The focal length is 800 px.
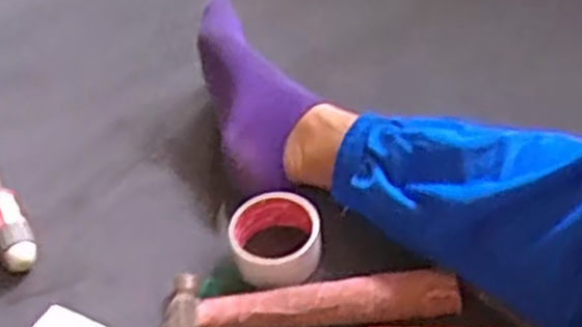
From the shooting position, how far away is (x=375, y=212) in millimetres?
731

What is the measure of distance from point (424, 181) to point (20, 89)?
489 millimetres

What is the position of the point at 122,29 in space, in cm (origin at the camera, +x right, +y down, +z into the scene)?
(-20.4, -16.2, 98.1)

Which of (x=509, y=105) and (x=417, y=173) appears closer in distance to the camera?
(x=417, y=173)

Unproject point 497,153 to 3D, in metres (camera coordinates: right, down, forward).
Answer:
(0.175, -0.009, 0.664)

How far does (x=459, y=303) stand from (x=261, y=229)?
204 millimetres

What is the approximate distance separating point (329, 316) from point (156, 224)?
205 mm

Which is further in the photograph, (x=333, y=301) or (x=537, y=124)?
(x=537, y=124)

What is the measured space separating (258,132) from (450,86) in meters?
0.238

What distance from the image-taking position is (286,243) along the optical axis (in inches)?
31.30

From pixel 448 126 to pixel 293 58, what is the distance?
28.5 centimetres

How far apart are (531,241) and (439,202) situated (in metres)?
0.085

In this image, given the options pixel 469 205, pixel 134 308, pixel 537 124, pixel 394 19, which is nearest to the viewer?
pixel 469 205

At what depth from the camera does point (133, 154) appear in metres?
0.828

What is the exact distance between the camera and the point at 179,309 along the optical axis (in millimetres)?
723

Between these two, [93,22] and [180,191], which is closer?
[180,191]

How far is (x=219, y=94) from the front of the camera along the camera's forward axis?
0.834 m

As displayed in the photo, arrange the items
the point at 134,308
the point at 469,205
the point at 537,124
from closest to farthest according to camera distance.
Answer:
the point at 469,205
the point at 134,308
the point at 537,124

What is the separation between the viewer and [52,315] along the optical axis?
70.6 centimetres

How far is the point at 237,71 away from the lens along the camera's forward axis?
82.5 cm

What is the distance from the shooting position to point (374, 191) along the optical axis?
2.360 ft

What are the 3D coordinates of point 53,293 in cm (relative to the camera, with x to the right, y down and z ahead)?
(-22.1, 12.1, 76.9)

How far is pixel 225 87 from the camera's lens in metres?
0.831
